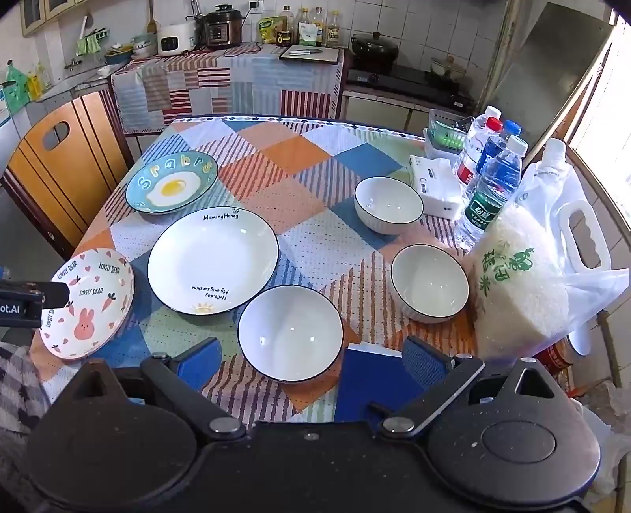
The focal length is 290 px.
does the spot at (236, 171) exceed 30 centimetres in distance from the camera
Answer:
Yes.
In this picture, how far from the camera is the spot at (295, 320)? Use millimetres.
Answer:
365 millimetres, roughly.
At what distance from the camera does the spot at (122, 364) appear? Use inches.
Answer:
Depth: 13.2 inches.
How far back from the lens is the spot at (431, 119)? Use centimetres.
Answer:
Depth: 59.9 centimetres.
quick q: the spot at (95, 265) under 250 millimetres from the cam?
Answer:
No.
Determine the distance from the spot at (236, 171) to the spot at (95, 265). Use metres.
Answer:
The distance is about 0.336 metres.
